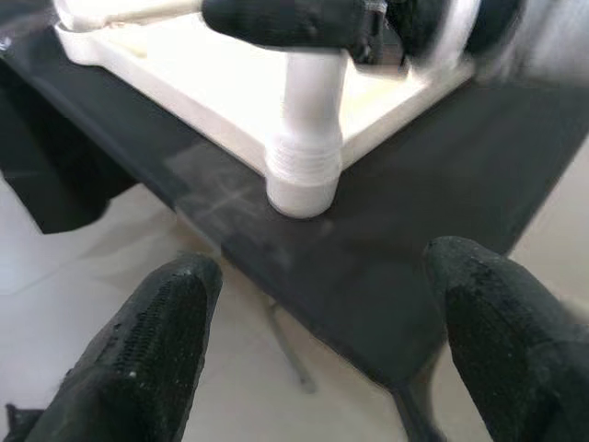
- What is the distance between the camera and the spot at pixel (104,91)? I need it in centimeters.
- 39.1cm
- What's the distance to the spot at pixel (490,240) from the camera position? I need it in centimeters.
- 30.4cm
- How long would a straight line from the spot at pixel (303,96) to the spot at pixel (362,343) be? I need it in centimeters.
- 16.1cm
- Estimate the true distance between the spot at pixel (117,318) and the spot at pixel (490,240). I need it in centimeters.
- 30.4cm
- Tell me how far it is between the spot at pixel (104,91) and the spot at pixel (219,146). I need it in centimeters.
- 15.4cm
- Range to the spot at pixel (117,318)? I need it in centimeters.
- 7.0cm
- Which sits closer to the camera, the spot at pixel (362,343) or the spot at pixel (159,179), in this frame?
- The spot at pixel (362,343)
- The spot at pixel (219,146) closer than 22cm to the lens? (yes/no)
- No
